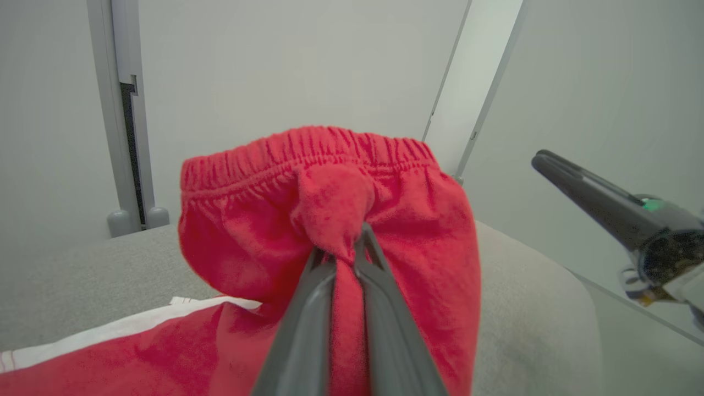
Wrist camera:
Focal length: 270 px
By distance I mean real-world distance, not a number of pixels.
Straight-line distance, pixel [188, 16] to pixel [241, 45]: 11.2 centimeters.
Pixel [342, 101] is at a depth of 84.6 centimeters.
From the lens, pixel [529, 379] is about 25.1 centimeters away.
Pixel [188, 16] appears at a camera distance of 47.7 centimeters.
